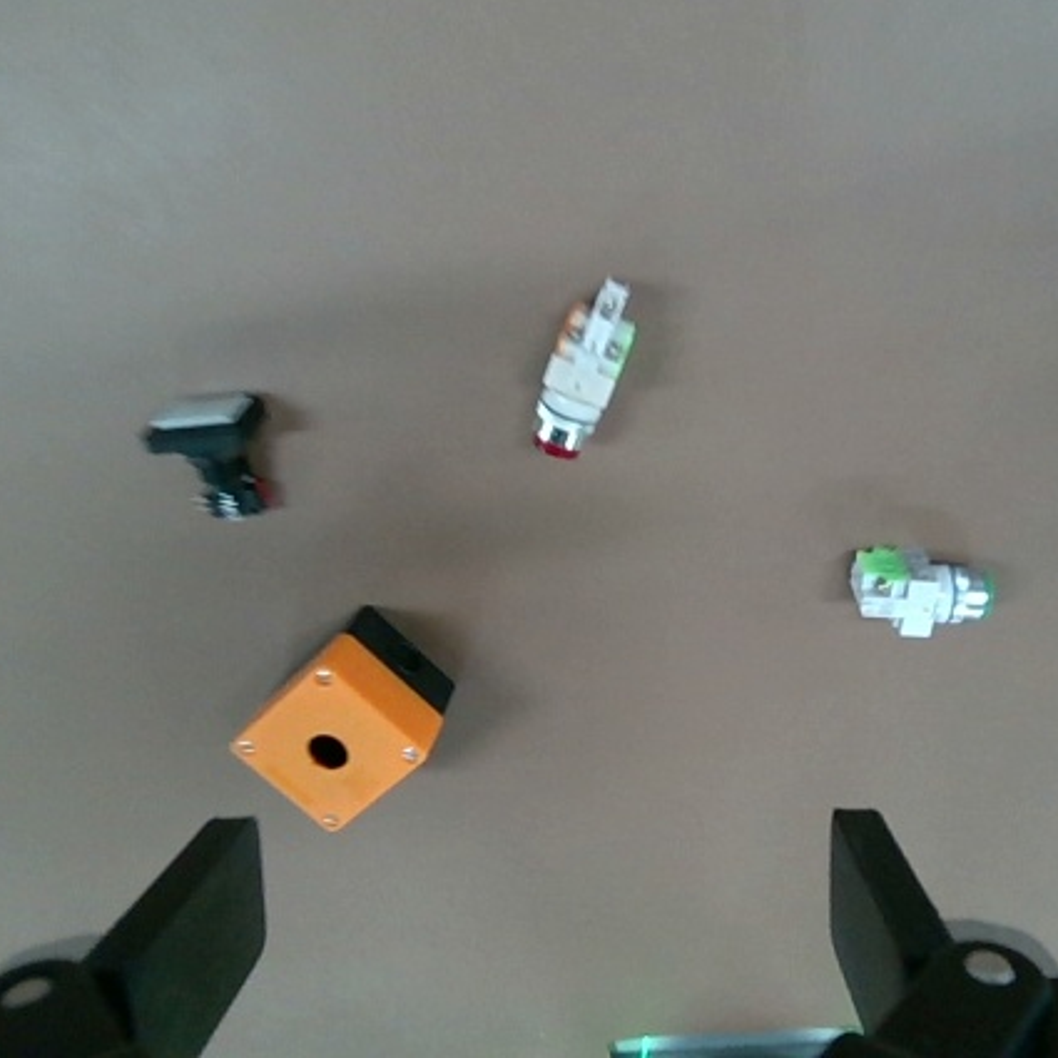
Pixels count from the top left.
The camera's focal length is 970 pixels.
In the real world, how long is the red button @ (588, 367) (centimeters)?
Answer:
Approx. 8.6 cm.
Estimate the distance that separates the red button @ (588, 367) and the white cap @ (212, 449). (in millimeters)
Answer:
Approx. 190 mm.
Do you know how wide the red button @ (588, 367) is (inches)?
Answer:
Approx. 1.3 in.
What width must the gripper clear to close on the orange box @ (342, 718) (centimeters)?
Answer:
Approx. 9.9 cm.
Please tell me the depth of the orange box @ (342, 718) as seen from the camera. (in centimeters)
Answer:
Approx. 47.8 cm.
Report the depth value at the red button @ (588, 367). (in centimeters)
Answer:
Approx. 42.8 cm.
